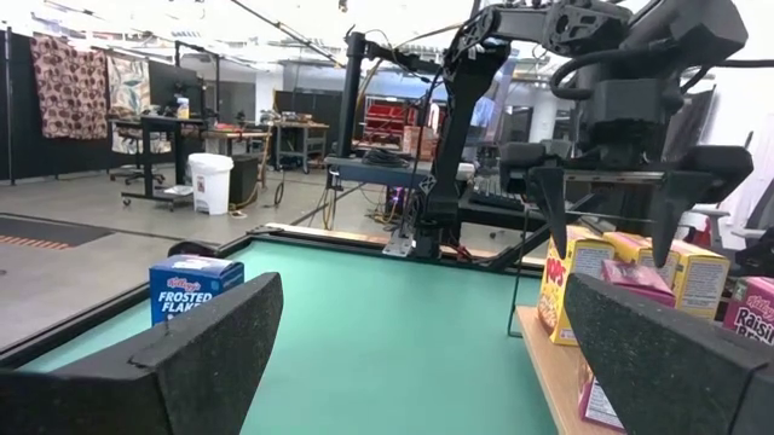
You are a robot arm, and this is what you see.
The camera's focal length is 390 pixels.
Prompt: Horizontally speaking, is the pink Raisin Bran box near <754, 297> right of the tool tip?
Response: yes

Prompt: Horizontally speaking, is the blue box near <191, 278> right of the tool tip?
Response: no

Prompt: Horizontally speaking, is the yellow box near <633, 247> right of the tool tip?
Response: yes

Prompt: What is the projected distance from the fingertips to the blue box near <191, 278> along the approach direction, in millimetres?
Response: 220 millimetres

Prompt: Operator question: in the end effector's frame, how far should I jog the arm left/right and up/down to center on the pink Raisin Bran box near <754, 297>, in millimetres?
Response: right: 298 millimetres, down: 117 millimetres

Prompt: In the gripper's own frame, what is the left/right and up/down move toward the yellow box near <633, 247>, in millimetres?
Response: right: 240 millimetres, down: 107 millimetres

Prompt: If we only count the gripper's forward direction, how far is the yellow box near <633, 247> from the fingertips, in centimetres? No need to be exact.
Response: 27 centimetres

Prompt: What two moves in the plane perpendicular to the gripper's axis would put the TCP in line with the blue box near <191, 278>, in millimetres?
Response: left: 193 millimetres, down: 115 millimetres

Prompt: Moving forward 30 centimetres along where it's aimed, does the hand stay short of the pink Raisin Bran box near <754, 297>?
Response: no

